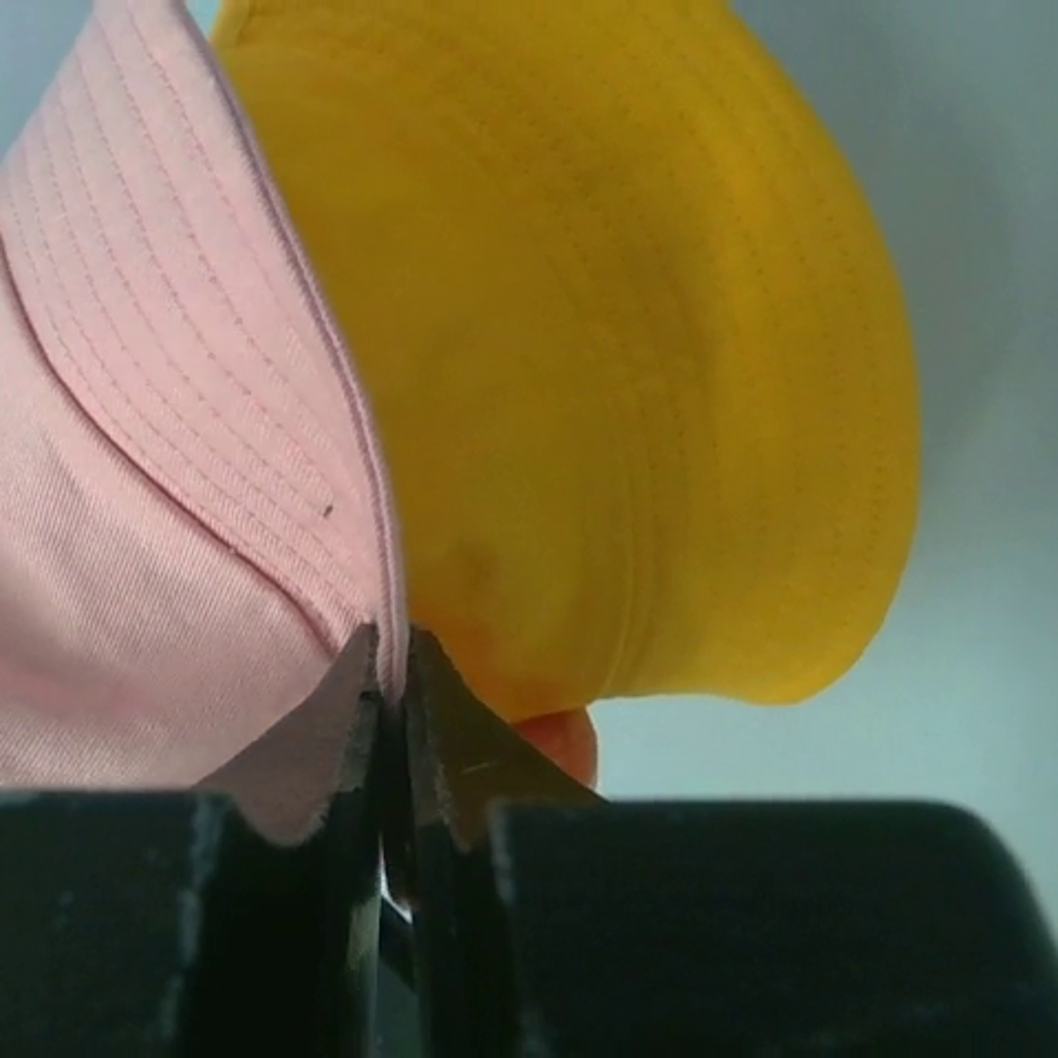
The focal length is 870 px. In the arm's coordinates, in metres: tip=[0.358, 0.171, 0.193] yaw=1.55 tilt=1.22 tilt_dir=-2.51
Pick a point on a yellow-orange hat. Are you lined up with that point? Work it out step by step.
Yellow-orange hat: at (596, 247)
Spot straight below the gripper: (932, 575)
Gap right in the picture: about -0.021 m
Gap up in the picture: about 0.080 m
Picture right, in the arm's axes = (cos(yaw), sin(yaw)) = (cos(1.55), sin(1.55)) = (0.021, 1.000)
Picture up, in the arm's axes = (-sin(yaw), cos(yaw)) = (-1.000, 0.021)
Move = gap right * picture right + gap up * picture up = -0.021 * (0.021, 1.000) + 0.080 * (-1.000, 0.021) = (-0.080, -0.019) m
Target = tip + move = (0.358, 0.171) + (-0.080, -0.019) = (0.278, 0.152) m
Distance to move = sqrt((-0.080)^2 + (-0.019)^2) = 0.082 m
Lined up (within 0.02 m)? 0.082 >= 0.02, so no
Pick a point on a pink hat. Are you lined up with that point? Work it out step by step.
Pink hat: at (47, 505)
Spot straight below the gripper: (932, 575)
Gap right in the picture: about -0.044 m
Gap up in the picture: about 0.022 m
Picture right, in the arm's axes = (cos(yaw), sin(yaw)) = (cos(1.55), sin(1.55)) = (0.021, 1.000)
Picture up, in the arm's axes = (-sin(yaw), cos(yaw)) = (-1.000, 0.021)
Move = gap right * picture right + gap up * picture up = -0.044 * (0.021, 1.000) + 0.022 * (-1.000, 0.021) = (-0.023, -0.044) m
Target = tip + move = (0.358, 0.171) + (-0.023, -0.044) = (0.335, 0.127) m
Distance to move = sqrt((-0.023)^2 + (-0.044)^2) = 0.050 m
Lined up (within 0.02 m)? 0.050 >= 0.02, so no
